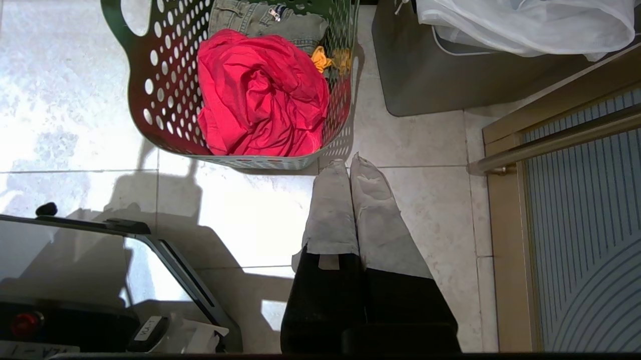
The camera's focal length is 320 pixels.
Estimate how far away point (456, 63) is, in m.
0.47
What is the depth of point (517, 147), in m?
0.53
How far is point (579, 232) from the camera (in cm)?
49.0
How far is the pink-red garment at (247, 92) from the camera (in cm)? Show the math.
Real span ~ 22.2 cm
Endpoints: (202, 91), (328, 94)
Span in the image = sqrt((328 - 202)**2 + (94 - 91)**2) = 126 px
Depth = focal length * real span / span in the image = 320 * 22.2 / 126 = 56.4 cm
